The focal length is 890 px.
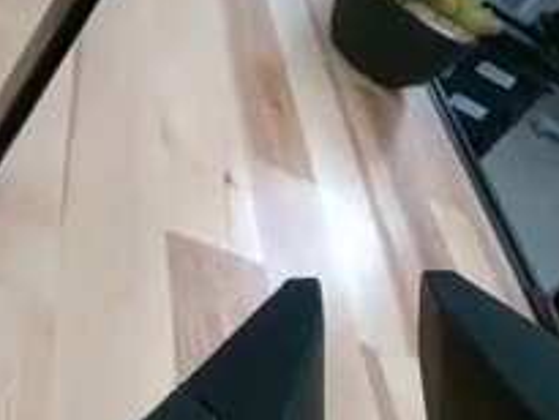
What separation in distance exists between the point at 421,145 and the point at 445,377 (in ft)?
1.598

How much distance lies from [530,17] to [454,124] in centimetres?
34.2

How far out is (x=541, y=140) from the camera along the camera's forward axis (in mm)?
3335

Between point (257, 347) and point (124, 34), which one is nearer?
point (257, 347)

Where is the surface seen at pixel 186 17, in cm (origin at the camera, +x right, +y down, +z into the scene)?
(-5.2, -10.9, 49.5)

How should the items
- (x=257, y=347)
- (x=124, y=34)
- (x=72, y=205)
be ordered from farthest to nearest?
(x=124, y=34) > (x=72, y=205) > (x=257, y=347)

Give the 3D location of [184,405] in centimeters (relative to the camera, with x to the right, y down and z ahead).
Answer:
(-0.8, 1.6, 7.2)

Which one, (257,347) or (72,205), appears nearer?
(257,347)

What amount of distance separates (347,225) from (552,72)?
0.530 m

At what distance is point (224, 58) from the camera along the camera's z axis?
0.487 metres

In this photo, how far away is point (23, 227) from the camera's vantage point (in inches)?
11.89

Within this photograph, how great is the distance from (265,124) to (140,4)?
0.310 feet

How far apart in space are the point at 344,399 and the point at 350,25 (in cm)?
31.3

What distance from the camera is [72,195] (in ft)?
1.081

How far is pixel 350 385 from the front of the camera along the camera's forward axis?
1.148 feet

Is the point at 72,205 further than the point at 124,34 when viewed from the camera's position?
No

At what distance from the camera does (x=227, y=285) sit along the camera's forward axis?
0.348 m

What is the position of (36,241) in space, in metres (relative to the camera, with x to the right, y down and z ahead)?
(-0.083, 0.010, 0.303)

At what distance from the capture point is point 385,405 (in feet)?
1.164

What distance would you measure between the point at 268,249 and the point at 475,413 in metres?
0.300

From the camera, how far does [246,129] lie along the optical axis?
446 mm

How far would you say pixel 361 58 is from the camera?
0.588m

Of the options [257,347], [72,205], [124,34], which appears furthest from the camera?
[124,34]
